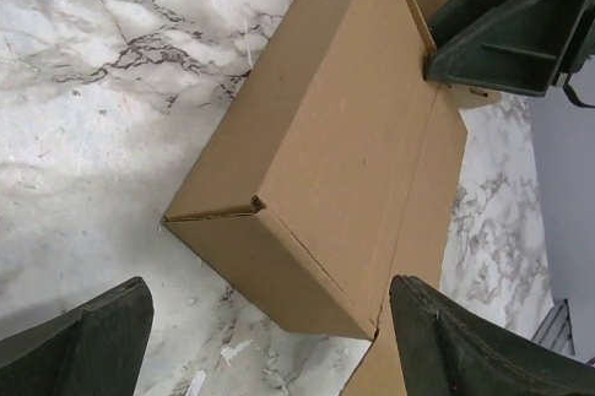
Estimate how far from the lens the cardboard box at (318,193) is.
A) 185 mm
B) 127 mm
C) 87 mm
A
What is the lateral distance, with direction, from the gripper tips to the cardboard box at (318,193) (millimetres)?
right: 17 mm
